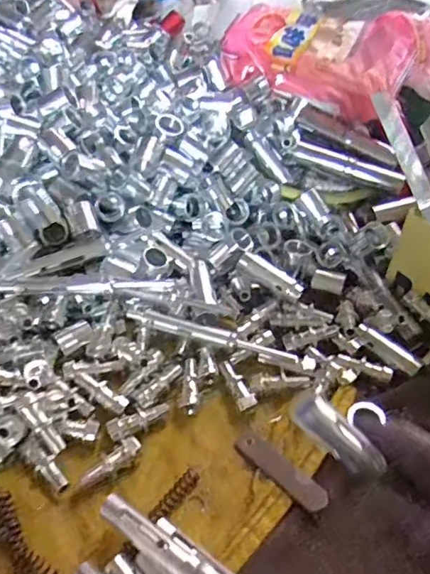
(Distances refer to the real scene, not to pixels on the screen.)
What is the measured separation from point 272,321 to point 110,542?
24.5 centimetres

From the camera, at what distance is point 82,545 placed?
1.240 feet

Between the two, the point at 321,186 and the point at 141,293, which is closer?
the point at 141,293

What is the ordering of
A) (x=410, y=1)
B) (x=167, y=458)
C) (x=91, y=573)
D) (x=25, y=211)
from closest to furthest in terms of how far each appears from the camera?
1. (x=91, y=573)
2. (x=167, y=458)
3. (x=25, y=211)
4. (x=410, y=1)

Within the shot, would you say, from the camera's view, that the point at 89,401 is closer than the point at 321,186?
Yes

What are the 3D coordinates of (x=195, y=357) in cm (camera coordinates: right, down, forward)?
(-1.8, 6.5, 49.1)

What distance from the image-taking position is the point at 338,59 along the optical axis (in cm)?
60.8

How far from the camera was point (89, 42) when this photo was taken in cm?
67.3

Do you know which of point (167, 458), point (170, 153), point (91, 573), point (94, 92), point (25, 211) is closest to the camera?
point (91, 573)

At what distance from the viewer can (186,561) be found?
34.1 cm

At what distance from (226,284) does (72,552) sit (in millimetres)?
288

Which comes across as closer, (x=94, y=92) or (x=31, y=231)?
(x=31, y=231)

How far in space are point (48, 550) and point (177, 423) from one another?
0.438 ft

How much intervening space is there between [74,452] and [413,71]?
0.564 meters

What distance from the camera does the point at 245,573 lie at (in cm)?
36.7

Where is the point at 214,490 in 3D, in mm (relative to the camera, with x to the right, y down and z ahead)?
(0, 157, 411)

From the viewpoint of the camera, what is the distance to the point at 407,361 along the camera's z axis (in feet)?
1.595

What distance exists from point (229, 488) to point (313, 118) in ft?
1.425

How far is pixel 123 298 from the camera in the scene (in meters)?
0.511

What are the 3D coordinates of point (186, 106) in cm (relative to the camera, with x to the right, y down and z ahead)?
(-3.1, -20.0, 60.1)

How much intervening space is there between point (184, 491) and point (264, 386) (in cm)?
11.3

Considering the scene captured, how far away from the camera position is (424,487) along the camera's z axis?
0.267 m

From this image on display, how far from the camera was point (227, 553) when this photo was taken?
0.374 metres
